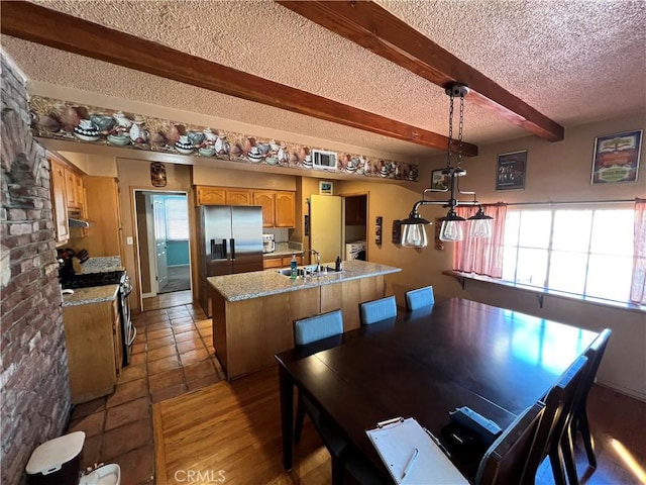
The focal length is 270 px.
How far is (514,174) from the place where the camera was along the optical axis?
3094mm

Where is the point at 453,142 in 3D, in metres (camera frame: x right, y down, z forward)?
(1.52, -1.15, 3.08)

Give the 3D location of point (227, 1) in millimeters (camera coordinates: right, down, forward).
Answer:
(-403, -1016, 1121)

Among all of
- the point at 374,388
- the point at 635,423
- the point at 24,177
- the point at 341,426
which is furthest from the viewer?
the point at 635,423

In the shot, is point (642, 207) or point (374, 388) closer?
point (374, 388)

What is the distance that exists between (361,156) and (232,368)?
2.92 metres

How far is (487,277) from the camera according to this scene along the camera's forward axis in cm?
334

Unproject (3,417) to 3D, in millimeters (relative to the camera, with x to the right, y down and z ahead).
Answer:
(-1441, 790, 1198)

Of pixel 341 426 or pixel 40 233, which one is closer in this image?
pixel 341 426

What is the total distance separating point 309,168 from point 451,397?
100 inches

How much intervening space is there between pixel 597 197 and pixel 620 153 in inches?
16.1

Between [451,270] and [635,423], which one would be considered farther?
[451,270]

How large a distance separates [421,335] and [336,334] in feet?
2.04

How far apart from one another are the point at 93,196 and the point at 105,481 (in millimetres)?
3249

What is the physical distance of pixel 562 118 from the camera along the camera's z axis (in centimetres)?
246

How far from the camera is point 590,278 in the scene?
2688 mm

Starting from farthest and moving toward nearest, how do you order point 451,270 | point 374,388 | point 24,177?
point 451,270 > point 24,177 > point 374,388

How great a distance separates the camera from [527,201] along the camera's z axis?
3.00m

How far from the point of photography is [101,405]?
2.25m

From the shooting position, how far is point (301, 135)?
3002mm

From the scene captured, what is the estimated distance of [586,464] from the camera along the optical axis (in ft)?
5.63

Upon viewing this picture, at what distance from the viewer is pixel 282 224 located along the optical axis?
522 centimetres

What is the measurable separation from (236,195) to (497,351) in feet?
13.8
